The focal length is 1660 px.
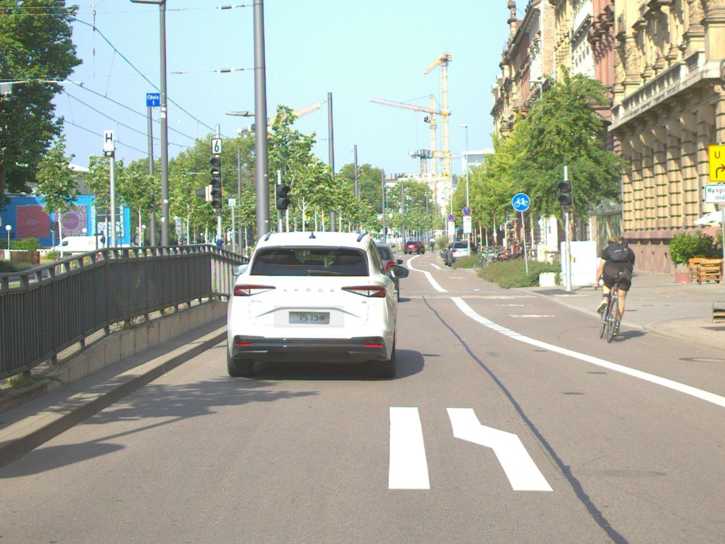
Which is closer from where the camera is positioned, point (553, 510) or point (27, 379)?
point (553, 510)

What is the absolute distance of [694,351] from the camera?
22.9 metres

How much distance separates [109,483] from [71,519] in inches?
53.1

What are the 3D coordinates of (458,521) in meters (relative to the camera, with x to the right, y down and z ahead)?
(0.52, 1.34, 9.02)

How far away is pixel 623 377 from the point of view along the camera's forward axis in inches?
732

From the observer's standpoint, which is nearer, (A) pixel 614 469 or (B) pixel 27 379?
(A) pixel 614 469

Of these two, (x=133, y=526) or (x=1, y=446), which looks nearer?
(x=133, y=526)

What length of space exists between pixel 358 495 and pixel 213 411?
4875mm

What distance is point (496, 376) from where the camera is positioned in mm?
18756

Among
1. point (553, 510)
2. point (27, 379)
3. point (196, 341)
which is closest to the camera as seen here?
point (553, 510)

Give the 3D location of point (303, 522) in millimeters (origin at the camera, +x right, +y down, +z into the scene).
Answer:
(-317, 1348, 9004)

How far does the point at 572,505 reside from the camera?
965cm

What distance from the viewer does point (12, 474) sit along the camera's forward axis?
34.9 feet

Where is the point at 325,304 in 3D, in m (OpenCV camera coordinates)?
(-0.38, 0.32, 16.74)

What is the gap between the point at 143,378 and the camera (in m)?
16.6

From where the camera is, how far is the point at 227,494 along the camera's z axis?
390 inches

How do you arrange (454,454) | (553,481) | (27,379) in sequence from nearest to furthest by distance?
1. (553,481)
2. (454,454)
3. (27,379)

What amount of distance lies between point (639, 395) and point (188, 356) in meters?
5.59

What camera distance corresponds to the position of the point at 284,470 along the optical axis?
36.4ft

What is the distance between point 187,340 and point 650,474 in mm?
12267

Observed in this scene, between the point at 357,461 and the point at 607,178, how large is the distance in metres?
46.2

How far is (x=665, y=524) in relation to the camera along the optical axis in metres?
9.01

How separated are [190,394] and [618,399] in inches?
164
